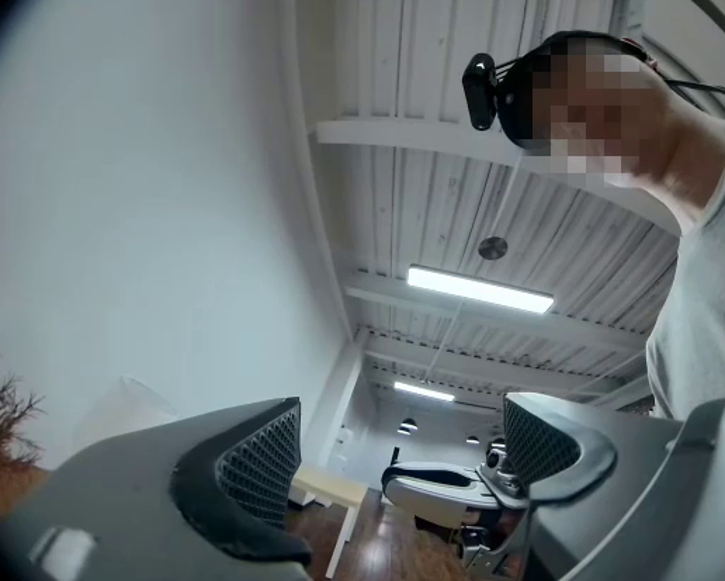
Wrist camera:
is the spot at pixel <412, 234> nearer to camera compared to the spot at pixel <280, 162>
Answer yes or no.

No

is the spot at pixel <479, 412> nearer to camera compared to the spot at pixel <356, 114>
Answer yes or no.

No

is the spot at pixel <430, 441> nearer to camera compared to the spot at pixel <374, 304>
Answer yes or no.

No

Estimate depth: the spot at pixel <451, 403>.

14 ft

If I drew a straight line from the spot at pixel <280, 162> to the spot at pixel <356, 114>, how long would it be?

2 ft

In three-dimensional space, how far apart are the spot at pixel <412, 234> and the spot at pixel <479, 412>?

15 ft

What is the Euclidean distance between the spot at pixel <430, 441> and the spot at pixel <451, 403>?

3 ft

